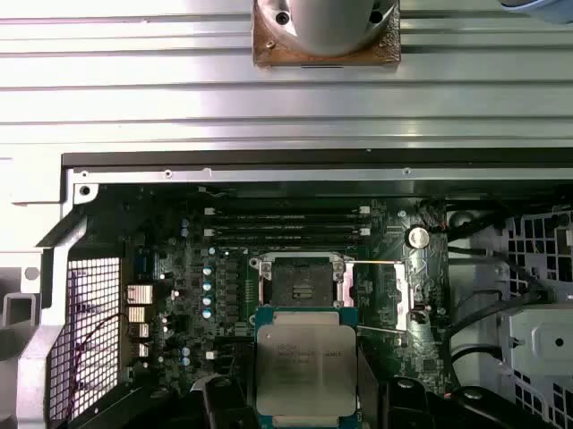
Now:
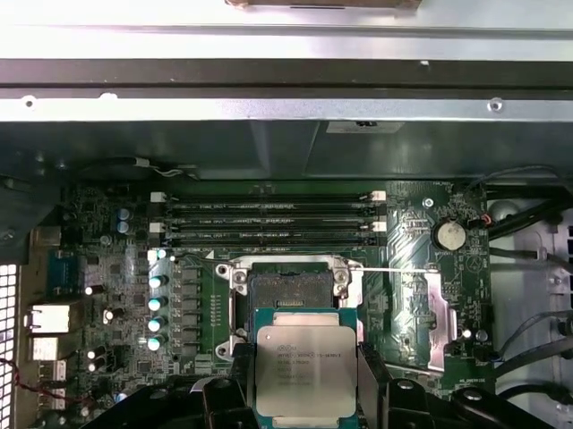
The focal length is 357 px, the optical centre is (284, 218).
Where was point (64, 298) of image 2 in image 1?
[145, 281]
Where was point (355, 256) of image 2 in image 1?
[349, 252]
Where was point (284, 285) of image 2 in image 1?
[297, 273]
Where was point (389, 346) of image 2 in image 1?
[373, 318]
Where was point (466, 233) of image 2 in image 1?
[429, 236]
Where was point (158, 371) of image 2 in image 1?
[209, 333]
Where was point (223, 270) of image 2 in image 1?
[254, 262]
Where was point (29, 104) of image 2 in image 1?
[167, 174]
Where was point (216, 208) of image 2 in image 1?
[249, 219]
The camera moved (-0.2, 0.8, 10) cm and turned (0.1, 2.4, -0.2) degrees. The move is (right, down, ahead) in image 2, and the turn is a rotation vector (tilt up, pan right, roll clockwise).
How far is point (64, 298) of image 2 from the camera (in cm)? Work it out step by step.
Match in image 1: (145, 281)
Lens distortion: small
With the camera's turn undone = (145, 281) rotated by (-0.1, -2.4, 0.2) degrees = (127, 282)
Disparity in x = 127 - 64 = 63 px
Pixels from centre = 127 - 284 = -157 px
Depth = (focal length * move right - pixels from centre * move ahead) / disparity = (357 * (-0.2) - (-157) * 10) / 63 = (-71.4 - (-1570)) / 63 = 1498.6 / 63 = 23.8 cm
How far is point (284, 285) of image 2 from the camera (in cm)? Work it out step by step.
Match in image 1: (297, 273)
Lens distortion: small
With the camera's turn undone = (297, 273) rotated by (-0.1, -2.4, 0.2) degrees = (282, 274)
Disparity in y = 274 - 285 = -11 px
Pixels from centre = 274 - 218 = 56 px
Depth = (focal length * move down - pixels from centre * move ahead) / disparity = (357 * 0.8 - 56 * 10) / (-11) = (285.6 - 560) / (-11) = -274.4 / (-11) = 24.9 cm
